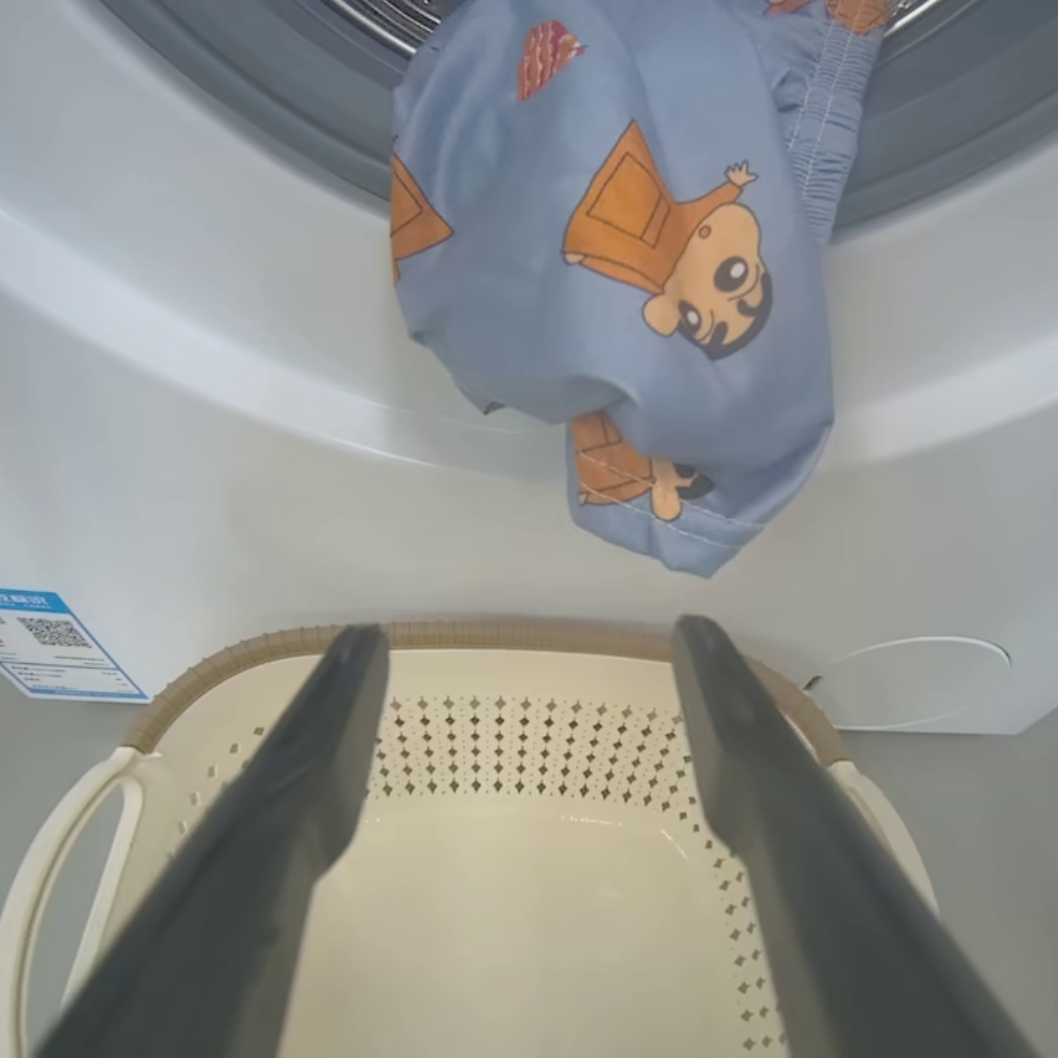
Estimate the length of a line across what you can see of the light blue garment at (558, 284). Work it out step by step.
Actual size: about 9.9 cm
Opposite edges: (398, 282), (824, 288)
Apparent size = sqrt((824 - 398)^2 + (288 - 282)^2) = 426 px
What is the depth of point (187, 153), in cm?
18.4
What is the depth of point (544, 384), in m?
0.144
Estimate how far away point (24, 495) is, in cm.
26.2
